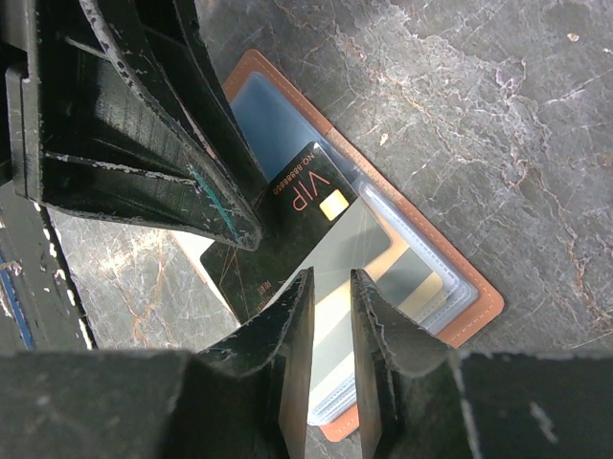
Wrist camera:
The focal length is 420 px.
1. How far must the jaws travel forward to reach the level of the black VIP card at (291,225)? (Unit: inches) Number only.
1.3
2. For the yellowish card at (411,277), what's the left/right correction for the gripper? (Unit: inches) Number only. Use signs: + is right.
1.2
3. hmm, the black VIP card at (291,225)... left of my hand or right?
left
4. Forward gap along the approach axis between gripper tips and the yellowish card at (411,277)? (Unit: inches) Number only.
0.3
